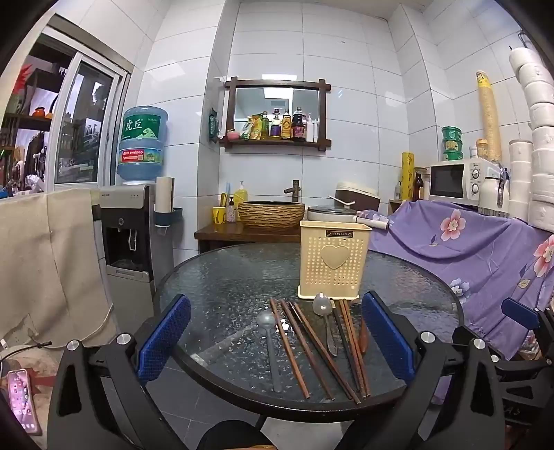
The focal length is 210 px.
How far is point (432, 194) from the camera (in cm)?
104.4
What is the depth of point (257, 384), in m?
0.21
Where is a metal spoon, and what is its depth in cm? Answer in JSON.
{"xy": [266, 321], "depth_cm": 34.3}
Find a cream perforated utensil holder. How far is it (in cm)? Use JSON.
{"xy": [333, 249], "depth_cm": 39.6}
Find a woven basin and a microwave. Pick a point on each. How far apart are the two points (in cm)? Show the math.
Woven basin: pixel (260, 214), depth ≈ 107.3 cm
Microwave: pixel (454, 181), depth ≈ 82.9 cm
Offset in the image plane ≈ 106.8 cm
Depth offset = 107.3 - 82.9 = 24.4 cm
Total distance = sqrt(offset in the image plane^2 + depth offset^2) = sqrt(106.8^2 + 24.4^2) = 109.6 cm
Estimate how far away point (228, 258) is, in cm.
67.6
